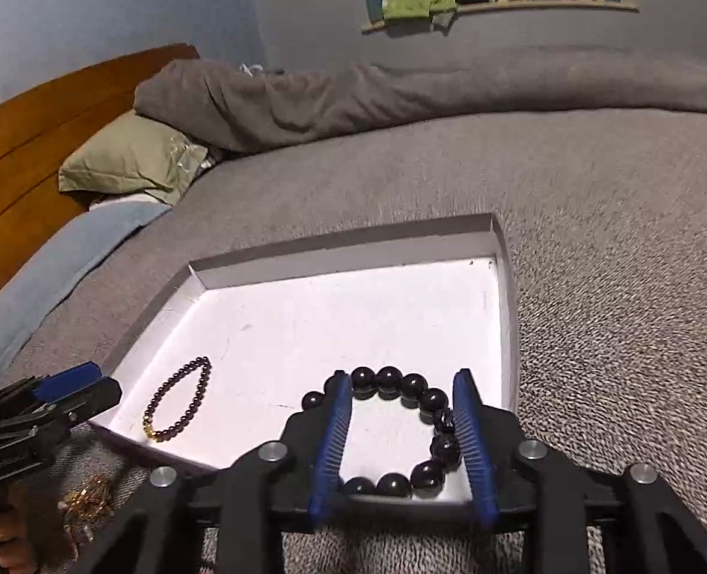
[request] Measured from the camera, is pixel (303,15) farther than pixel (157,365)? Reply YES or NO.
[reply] YES
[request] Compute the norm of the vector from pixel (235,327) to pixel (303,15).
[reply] 225.4 centimetres
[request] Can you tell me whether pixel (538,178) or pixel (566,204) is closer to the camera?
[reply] Pixel (566,204)
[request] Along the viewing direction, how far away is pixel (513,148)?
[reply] 44.2 centimetres
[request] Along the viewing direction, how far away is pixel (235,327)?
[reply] 28.7 centimetres
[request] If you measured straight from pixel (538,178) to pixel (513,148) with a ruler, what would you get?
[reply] 12.1 centimetres
